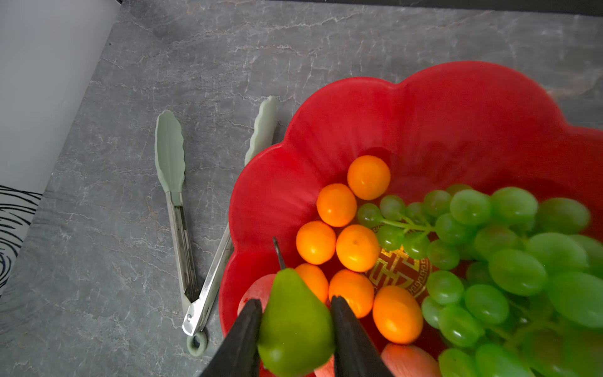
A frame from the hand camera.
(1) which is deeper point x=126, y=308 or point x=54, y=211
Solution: point x=54, y=211
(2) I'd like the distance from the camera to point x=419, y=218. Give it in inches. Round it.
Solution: 6 inches
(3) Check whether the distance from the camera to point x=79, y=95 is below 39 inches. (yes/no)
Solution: yes
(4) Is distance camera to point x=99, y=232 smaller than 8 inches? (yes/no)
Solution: no
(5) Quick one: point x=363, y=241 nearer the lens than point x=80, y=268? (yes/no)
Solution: yes
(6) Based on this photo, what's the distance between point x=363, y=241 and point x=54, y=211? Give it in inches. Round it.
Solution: 19 inches
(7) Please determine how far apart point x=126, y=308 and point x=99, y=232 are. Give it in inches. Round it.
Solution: 4 inches
